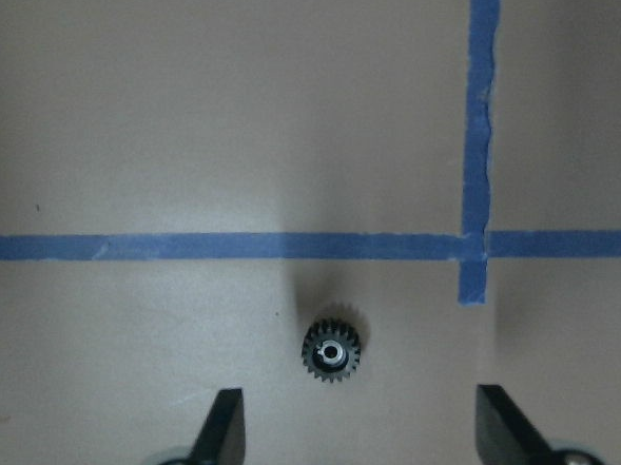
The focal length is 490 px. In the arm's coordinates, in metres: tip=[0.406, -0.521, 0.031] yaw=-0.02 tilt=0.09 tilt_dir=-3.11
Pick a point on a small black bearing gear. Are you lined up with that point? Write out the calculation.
Small black bearing gear: pixel (332, 350)
Going straight down, the gripper lands at: (359, 374)
Offset right in the picture ~ -0.009 m
Offset up in the picture ~ 0.012 m
Picture right, in the arm's axes = (cos(yaw), sin(yaw)) = (cos(-0.02), sin(-0.02)) = (1.000, -0.020)
Picture up, in the arm's axes = (-sin(yaw), cos(yaw)) = (0.020, 1.000)
Move = offset right * picture right + offset up * picture up = -0.009 * (1.000, -0.020) + 0.012 * (0.020, 1.000) = (-0.009, 0.012) m
Target = tip + move = (0.406, -0.521) + (-0.009, 0.012) = (0.397, -0.509) m
Distance to move = sqrt((-0.009)**2 + 0.012**2) = 0.015 m
Lined up (within 0.02 m)? 0.015 < 0.02, so yes
